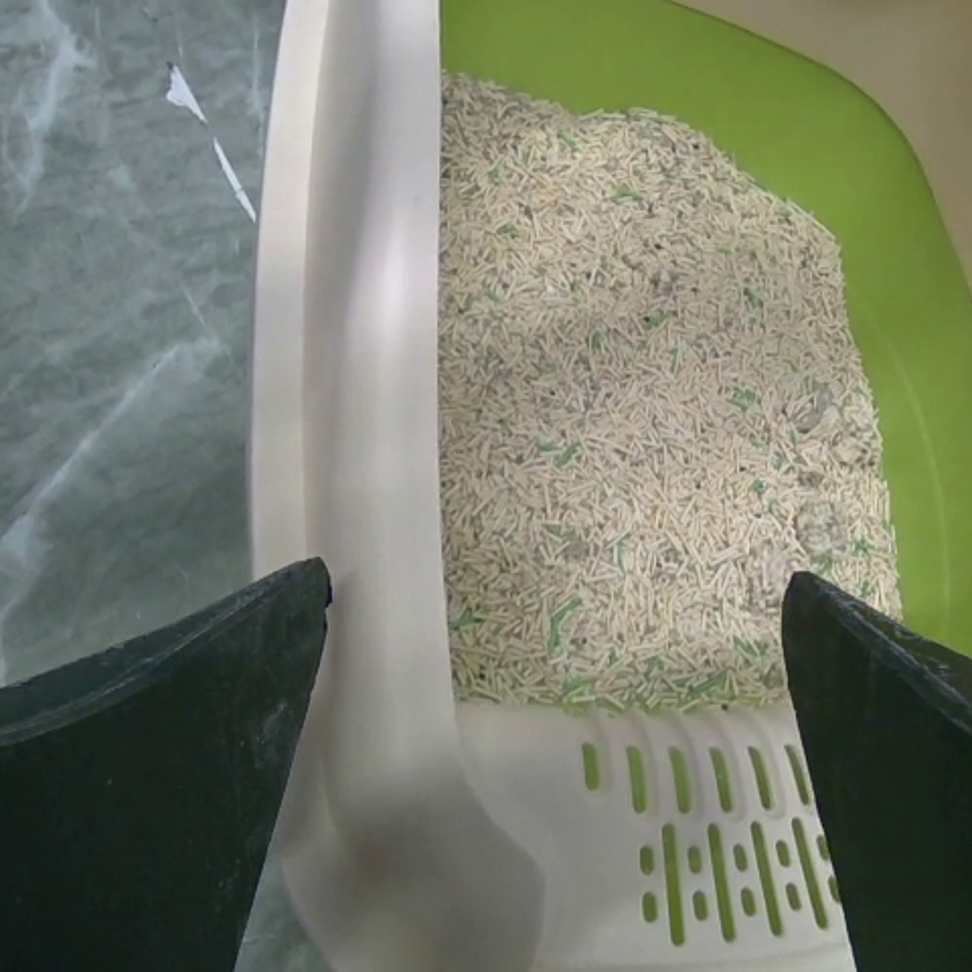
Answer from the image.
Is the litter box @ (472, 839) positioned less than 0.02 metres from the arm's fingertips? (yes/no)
No.
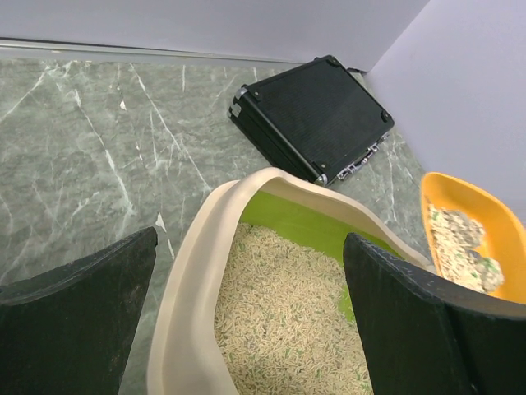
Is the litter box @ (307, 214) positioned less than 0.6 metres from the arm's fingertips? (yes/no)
Yes.
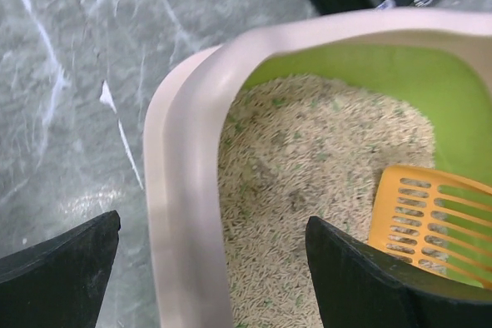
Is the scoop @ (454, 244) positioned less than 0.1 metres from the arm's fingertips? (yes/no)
No.
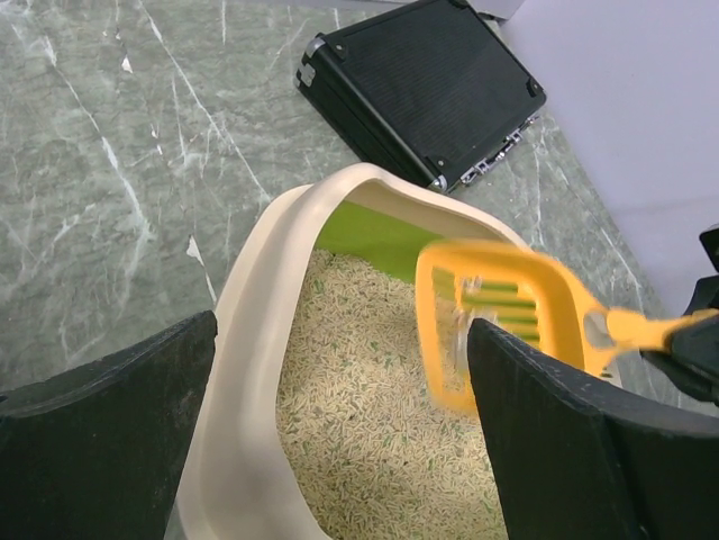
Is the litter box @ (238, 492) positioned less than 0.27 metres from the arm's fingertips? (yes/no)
Yes.
